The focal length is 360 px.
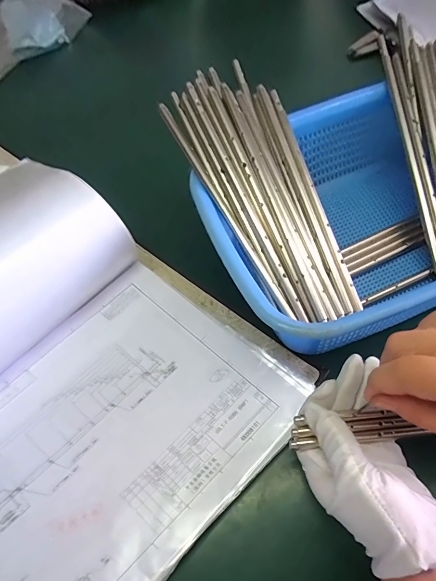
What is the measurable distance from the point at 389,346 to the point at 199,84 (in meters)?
0.263

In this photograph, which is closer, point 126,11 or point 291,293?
point 291,293

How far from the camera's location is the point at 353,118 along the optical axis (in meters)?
0.373

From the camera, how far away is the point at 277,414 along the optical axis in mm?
264

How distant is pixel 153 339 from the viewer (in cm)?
32.8

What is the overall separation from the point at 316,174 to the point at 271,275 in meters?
0.149

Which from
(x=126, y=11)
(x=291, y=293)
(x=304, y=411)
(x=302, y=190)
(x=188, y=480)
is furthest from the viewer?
(x=126, y=11)

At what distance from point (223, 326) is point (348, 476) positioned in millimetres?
169

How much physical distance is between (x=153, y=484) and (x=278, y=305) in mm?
167

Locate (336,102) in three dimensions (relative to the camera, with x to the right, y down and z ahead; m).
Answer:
(0.113, -0.158, 0.368)

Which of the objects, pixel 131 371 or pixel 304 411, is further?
pixel 131 371

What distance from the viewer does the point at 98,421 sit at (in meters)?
0.293

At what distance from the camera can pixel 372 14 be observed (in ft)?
1.806

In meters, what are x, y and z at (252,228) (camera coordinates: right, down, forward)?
(0.032, -0.043, 0.315)

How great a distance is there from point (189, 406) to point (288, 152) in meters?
0.225

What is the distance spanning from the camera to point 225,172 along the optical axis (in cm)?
32.6

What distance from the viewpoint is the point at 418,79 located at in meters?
0.351

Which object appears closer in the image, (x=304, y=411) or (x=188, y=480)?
(x=304, y=411)

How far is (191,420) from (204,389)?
0.027 m

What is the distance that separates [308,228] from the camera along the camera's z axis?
1.041 feet

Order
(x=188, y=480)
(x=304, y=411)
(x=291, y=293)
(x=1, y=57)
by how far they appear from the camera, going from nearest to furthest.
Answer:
(x=304, y=411)
(x=188, y=480)
(x=291, y=293)
(x=1, y=57)

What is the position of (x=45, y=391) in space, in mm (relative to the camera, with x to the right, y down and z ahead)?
(-135, 89, 316)

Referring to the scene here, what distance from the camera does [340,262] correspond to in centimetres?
31.0
